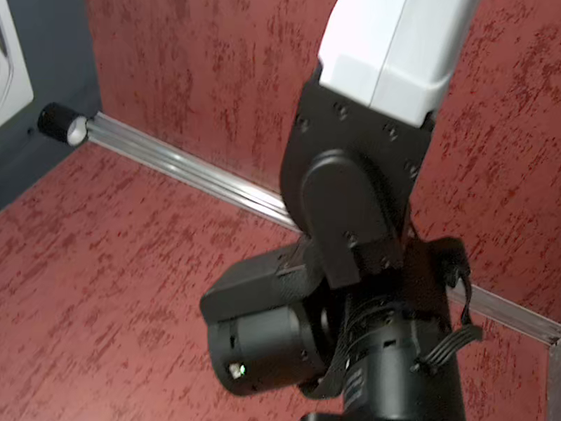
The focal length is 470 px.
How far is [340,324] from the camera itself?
0.845 ft

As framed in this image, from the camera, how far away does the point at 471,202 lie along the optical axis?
2.475ft

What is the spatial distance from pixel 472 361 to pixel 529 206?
0.968 feet

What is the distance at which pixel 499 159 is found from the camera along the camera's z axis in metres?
0.676

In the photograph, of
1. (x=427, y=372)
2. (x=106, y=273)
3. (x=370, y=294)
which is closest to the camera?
(x=427, y=372)

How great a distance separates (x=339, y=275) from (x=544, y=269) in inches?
27.99

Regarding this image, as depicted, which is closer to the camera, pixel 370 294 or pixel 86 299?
pixel 370 294

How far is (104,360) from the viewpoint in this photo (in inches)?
29.82

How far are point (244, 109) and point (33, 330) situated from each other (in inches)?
16.39

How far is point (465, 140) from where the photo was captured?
68.5 cm

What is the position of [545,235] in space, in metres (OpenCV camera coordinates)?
(0.448, 0.039, 0.722)

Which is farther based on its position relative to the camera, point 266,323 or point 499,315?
point 499,315

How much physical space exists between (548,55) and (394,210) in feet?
1.599

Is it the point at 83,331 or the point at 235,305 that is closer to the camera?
the point at 235,305

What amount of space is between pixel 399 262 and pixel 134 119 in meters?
0.851

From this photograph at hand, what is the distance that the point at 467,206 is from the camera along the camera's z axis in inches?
29.96

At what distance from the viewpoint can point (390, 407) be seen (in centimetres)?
18.9

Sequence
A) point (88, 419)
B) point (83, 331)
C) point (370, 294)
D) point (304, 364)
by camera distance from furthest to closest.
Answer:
point (83, 331) > point (88, 419) > point (304, 364) > point (370, 294)

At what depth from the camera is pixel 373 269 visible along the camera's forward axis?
21.5 cm

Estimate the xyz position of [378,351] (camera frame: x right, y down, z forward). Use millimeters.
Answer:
(45, 60, 210)

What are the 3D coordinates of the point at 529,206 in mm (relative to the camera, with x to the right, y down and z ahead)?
(404, -8, 701)

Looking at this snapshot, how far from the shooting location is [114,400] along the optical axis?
72.6 centimetres

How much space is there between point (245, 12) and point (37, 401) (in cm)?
55.2
